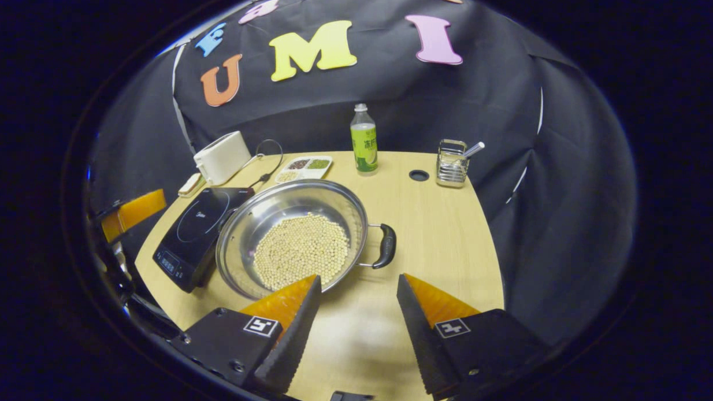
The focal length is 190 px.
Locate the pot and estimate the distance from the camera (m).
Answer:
(277, 211), 0.379 m

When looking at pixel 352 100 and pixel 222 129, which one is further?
pixel 222 129

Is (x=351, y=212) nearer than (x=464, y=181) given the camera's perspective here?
Yes

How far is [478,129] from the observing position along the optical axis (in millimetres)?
574

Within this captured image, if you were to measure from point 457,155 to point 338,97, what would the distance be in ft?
1.651

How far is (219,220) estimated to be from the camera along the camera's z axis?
0.358m

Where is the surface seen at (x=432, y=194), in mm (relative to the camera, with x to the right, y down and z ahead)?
(184, -18, 425)

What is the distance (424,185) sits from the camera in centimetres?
45.5

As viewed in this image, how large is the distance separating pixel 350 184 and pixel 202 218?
425mm

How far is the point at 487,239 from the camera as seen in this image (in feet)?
0.964

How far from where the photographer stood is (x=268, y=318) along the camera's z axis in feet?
0.249

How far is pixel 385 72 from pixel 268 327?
0.755m

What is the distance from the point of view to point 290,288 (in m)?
0.116

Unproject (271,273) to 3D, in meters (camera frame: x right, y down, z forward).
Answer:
(-0.151, 0.144, 0.283)

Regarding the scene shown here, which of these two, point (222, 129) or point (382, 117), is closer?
point (382, 117)

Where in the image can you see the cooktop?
[190, 231]

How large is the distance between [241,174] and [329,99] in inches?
18.66

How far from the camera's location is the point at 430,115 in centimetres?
59.6

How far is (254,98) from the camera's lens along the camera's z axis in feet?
2.009
